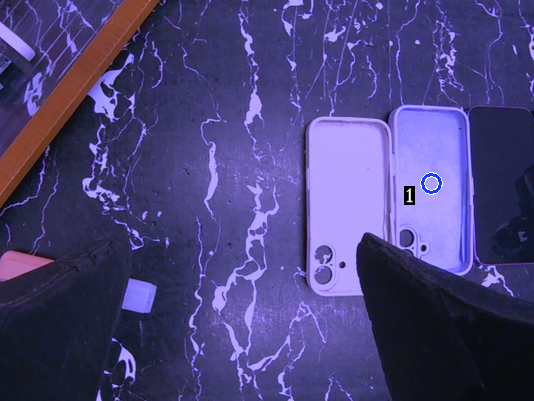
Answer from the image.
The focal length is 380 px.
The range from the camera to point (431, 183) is 0.338 m.
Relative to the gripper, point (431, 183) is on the right.
